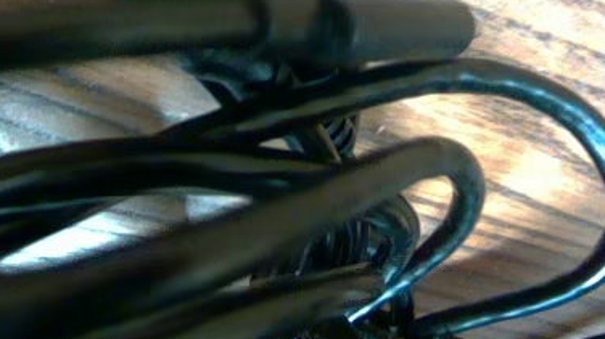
Estimate how far from the lens the point at (290, 61) is.
A) 0.265 m B) 0.541 m C) 0.130 m D) 0.064 m
Answer:
D)
Estimate how far from the lens the point at (171, 73) is.
A) 0.112 m B) 0.076 m
Answer:
B)
Estimate how far from the lens the point at (316, 21) is.
A) 0.035 m B) 0.060 m
Answer:
B)
Estimate how far from the lens the point at (343, 320) is.
A) 0.029 m B) 0.132 m C) 0.080 m D) 0.048 m
Answer:
C)
Estimate how far from the lens the point at (446, 57) is.
A) 0.077 m B) 0.036 m
Answer:
A)
Estimate how far from the lens the point at (232, 246) is.
A) 0.058 m B) 0.085 m C) 0.123 m D) 0.040 m
Answer:
A)
i need the depth for the point at (308, 42)
A) 0.119 m B) 0.060 m C) 0.233 m
Answer:
B)
Distance, the point at (290, 61) to the point at (232, 246)?
A) 0.023 m B) 0.011 m C) 0.109 m D) 0.050 m
Answer:
A)
